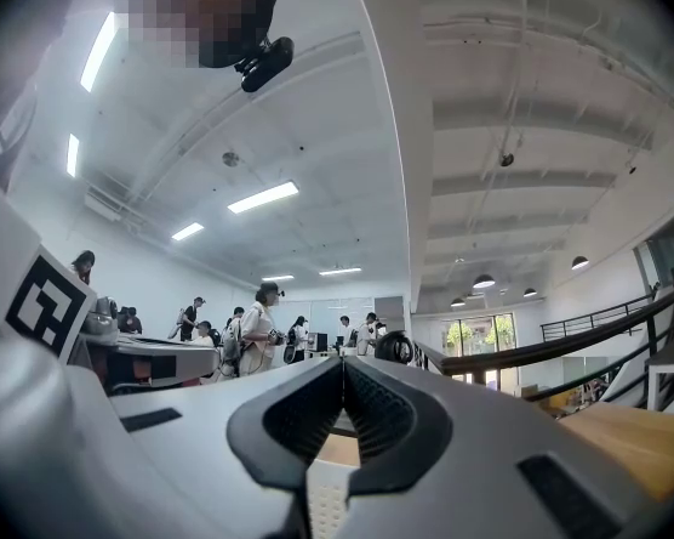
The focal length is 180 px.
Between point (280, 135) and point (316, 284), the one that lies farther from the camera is point (316, 284).
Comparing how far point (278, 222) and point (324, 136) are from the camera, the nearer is point (324, 136).
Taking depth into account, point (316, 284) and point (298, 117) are five hundred thirteen centimetres apart.
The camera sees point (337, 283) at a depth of six hundred twenty-six centimetres.
